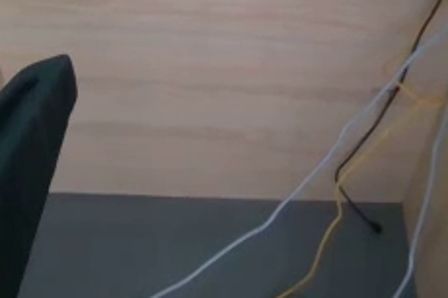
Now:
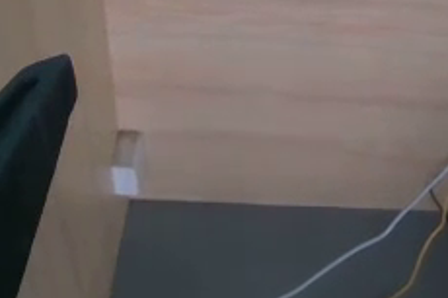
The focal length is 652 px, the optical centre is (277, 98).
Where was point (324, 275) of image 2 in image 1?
[226, 266]
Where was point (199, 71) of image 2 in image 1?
[83, 60]
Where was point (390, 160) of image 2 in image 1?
[291, 150]
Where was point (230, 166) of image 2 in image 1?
[132, 157]
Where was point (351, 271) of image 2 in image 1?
[254, 262]
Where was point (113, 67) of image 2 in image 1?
out of view
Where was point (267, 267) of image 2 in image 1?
[170, 258]
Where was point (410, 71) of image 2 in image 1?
[294, 58]
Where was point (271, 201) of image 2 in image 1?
[180, 192]
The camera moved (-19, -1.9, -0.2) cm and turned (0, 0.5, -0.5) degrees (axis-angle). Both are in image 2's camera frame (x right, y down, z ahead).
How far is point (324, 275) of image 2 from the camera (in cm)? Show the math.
Same point in image 1: (226, 266)
Lens distortion: small
Corrected for the turn = (226, 266) rotated by (0, -0.5, 0.5) degrees = (219, 266)
Disparity in x = 219 − 324 = -105 px
Pixels from centre = 219 − 277 = -58 px
Depth = (focal length × move right − pixels from centre × move ahead) / disparity = (652 × (-19) − (-58) × (-0.2)) / (-105) = (-12388 − 11.6) / (-105) = -12399.6 / (-105) = 118.1 cm
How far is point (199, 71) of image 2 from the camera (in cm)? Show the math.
Same point in image 1: (83, 60)
Lens distortion: small
Corrected for the turn = (83, 60) rotated by (0, -0.5, 0.5) degrees = (77, 58)
Disparity in x = 77 − 199 = -122 px
Pixels from centre = 77 − 277 = -200 px
Depth = (focal length × move right − pixels from centre × move ahead) / disparity = (652 × (-19) − (-200) × (-0.2)) / (-122) = (-12388 − 40) / (-122) = -12428 / (-122) = 101.9 cm
